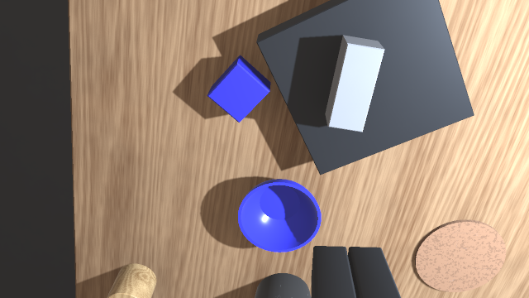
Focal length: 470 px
end effector lateral offset to the box @ x=403, y=84 ... right by 8.4 cm
closer object to fingertips the bowl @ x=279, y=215 vs the block @ x=240, y=88 ... the block
the cylinder fingertip range ... 40.5 cm
fingertip approach offset of the coaster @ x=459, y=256 ... 28.7 cm
the surface at x=265, y=208 along-axis distance ahead of gripper ... 29.1 cm
fingertip-to-block @ x=354, y=83 distance ... 23.8 cm
the coaster lateral offset from jaws ... right by 17.5 cm
